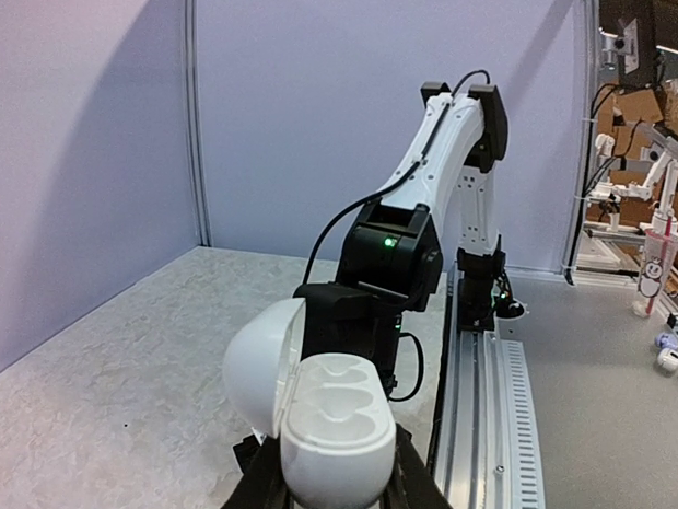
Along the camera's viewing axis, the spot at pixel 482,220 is 0.539m out.
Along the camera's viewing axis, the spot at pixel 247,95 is 0.909m out.
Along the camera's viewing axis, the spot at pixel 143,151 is 0.819m out.
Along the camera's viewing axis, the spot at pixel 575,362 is 0.512m out.
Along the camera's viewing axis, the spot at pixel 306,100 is 0.869m out.
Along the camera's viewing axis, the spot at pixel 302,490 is 0.061m out.
